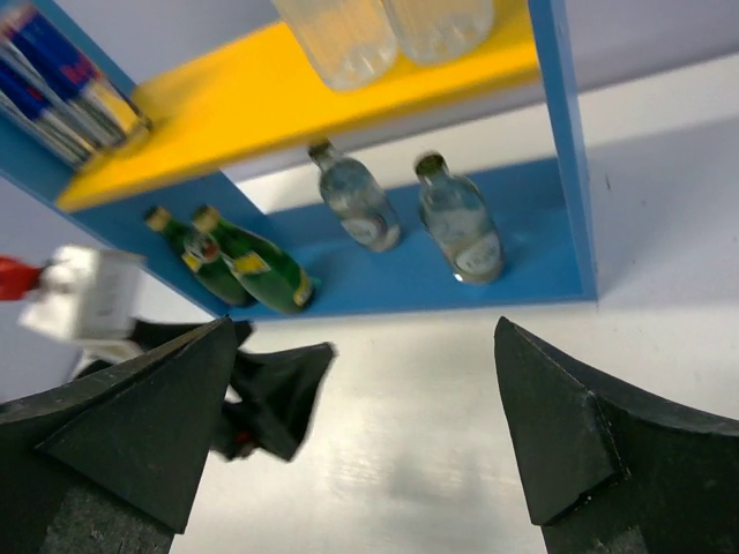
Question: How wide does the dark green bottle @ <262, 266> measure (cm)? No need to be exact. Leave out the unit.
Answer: 6

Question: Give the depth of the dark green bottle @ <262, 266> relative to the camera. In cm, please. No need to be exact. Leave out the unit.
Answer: 52

